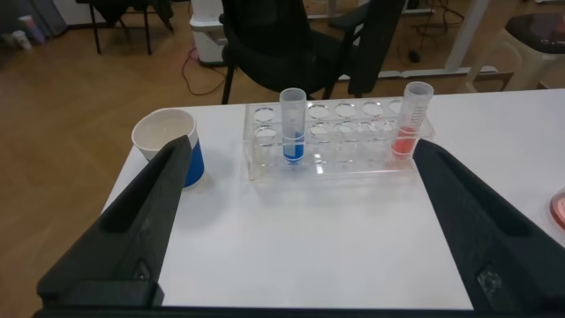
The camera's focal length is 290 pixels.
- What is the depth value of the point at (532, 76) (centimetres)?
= 113.2
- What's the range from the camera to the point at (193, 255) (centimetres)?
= 32.6
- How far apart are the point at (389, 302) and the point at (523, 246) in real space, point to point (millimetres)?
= 246
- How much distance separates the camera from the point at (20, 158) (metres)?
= 1.481
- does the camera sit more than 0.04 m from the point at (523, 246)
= Yes.
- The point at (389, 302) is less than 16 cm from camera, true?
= No.
